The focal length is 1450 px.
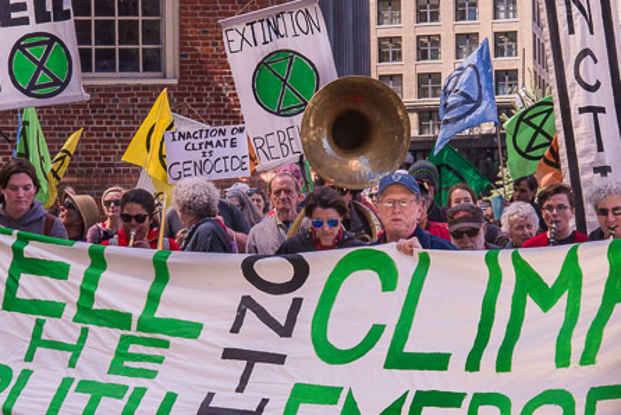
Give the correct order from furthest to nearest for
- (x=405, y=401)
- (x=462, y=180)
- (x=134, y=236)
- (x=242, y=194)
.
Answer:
(x=462, y=180) → (x=242, y=194) → (x=134, y=236) → (x=405, y=401)

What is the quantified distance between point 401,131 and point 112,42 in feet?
29.7

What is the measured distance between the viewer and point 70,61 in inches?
361

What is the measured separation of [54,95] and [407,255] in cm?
351

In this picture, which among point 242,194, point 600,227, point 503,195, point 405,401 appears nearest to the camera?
point 405,401

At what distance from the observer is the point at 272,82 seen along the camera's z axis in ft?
43.4

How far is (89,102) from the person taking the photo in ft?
58.4

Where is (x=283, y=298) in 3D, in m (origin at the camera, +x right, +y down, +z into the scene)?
(-0.12, 0.41, 6.50)

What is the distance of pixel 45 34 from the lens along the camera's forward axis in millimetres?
9230

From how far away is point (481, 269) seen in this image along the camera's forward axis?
6194mm

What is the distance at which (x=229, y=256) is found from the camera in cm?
666

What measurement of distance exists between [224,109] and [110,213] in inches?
220

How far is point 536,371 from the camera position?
5.95m

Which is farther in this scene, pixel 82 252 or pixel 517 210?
pixel 517 210

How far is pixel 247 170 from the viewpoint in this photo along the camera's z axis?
14.3m

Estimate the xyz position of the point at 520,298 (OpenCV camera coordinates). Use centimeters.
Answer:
(89, 39, 609)

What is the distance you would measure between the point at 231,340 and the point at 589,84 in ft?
12.5

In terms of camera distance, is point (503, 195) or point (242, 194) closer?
point (242, 194)

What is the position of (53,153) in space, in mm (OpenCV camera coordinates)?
(-3135, -651, 18049)

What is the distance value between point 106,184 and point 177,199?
28.5ft

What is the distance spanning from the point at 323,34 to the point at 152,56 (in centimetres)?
542

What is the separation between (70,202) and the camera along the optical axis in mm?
13173

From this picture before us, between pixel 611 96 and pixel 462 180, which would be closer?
pixel 611 96
